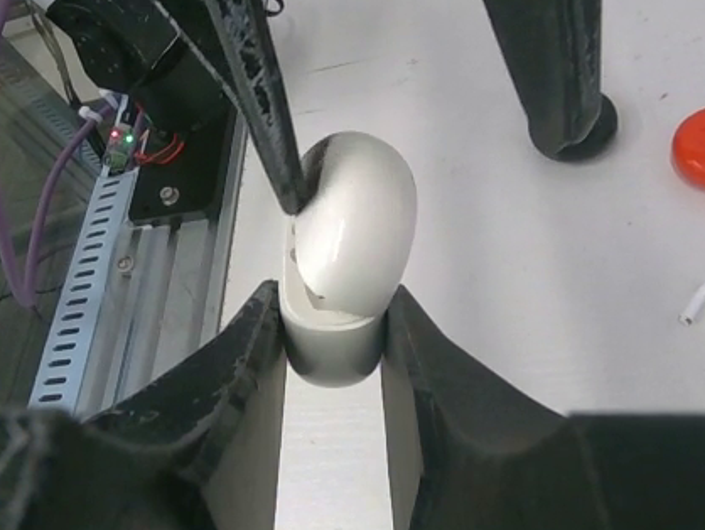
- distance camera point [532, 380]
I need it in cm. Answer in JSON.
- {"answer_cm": 32.6}
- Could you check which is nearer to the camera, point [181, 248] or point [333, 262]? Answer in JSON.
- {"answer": "point [333, 262]"}
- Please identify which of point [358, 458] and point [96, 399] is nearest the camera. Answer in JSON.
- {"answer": "point [358, 458]"}
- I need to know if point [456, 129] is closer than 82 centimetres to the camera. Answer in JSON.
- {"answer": true}
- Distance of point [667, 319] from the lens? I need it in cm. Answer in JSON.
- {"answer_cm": 32.0}
